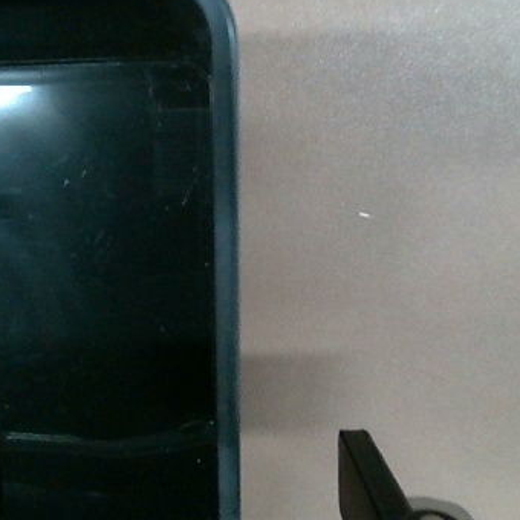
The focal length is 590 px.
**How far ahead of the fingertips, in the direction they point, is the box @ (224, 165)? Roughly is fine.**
29 mm

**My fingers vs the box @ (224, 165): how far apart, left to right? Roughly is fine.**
16 mm to the right

